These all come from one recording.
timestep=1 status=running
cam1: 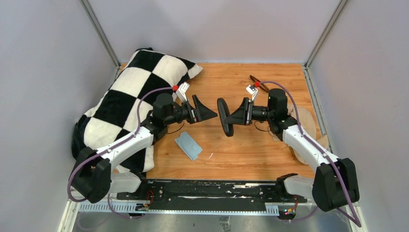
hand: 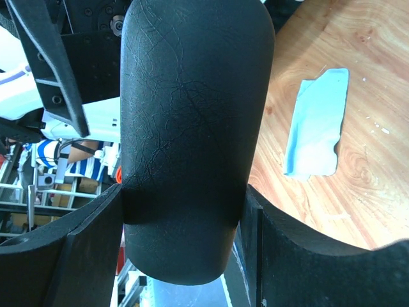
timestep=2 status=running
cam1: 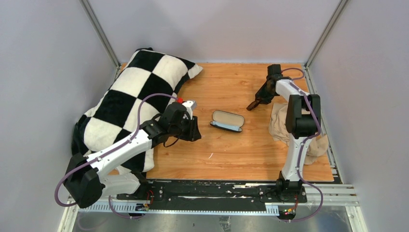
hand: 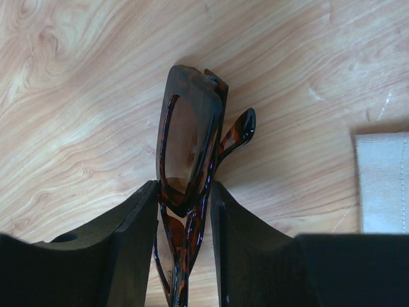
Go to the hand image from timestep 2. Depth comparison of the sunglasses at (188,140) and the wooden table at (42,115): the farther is the wooden table.
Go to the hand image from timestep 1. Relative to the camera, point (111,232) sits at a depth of one hundred twelve millimetres.
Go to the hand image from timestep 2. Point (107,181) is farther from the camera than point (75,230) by ninety-four millimetres.
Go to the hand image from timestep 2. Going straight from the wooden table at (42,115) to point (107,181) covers fifty-five millimetres.
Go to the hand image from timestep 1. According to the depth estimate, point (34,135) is four hundred eighty-four millimetres from the camera.
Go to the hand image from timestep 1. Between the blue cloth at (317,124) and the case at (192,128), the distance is three hundred six millimetres.
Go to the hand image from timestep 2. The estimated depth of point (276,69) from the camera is one hundred thirteen millimetres.
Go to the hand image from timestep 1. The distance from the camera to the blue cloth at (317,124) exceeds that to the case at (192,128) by two hundred sixty-three millimetres.
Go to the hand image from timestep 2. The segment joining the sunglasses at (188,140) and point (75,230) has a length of sixty-one millimetres.
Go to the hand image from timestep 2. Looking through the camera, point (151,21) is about one hundred seventeen millimetres away.
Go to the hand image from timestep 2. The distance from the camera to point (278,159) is one hundred thirty-three millimetres.
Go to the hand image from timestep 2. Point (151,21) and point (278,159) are eighty-five millimetres apart.
